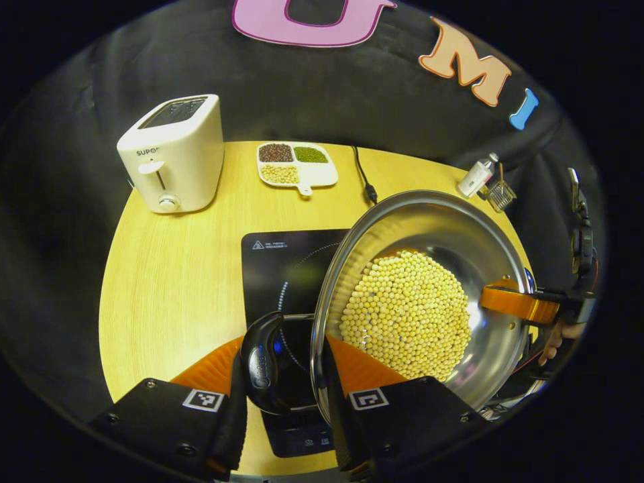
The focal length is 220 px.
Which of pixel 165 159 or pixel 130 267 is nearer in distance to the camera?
pixel 165 159

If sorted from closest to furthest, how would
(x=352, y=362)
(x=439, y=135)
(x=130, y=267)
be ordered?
(x=352, y=362)
(x=130, y=267)
(x=439, y=135)

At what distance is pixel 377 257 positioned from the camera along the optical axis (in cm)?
21.8

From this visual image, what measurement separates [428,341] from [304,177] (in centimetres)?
35.0

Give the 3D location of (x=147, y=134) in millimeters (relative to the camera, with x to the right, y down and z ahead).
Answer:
(-195, -147, 157)

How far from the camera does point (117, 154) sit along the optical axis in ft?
0.874

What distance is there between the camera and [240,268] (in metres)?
0.267

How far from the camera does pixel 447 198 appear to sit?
0.191 meters

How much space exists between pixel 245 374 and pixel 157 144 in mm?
259

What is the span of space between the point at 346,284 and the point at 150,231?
29.4 centimetres

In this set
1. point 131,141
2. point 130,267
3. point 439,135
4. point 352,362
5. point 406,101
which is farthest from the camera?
point 439,135

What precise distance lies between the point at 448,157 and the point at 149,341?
91.0 centimetres

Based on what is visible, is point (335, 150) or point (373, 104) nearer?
point (373, 104)

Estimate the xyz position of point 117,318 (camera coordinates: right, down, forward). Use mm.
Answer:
(-264, 118, 168)

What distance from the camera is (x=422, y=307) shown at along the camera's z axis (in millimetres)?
203

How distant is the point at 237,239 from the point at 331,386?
0.842 ft

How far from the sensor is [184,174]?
0.714ft

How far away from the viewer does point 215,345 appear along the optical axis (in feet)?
0.662

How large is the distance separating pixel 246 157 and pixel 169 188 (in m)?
0.209

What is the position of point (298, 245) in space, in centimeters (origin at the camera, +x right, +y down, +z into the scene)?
(-2.8, 0.6, 25.5)

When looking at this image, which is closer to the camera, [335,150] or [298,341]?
[298,341]

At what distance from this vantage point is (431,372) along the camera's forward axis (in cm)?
16.5

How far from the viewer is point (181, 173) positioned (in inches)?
8.36
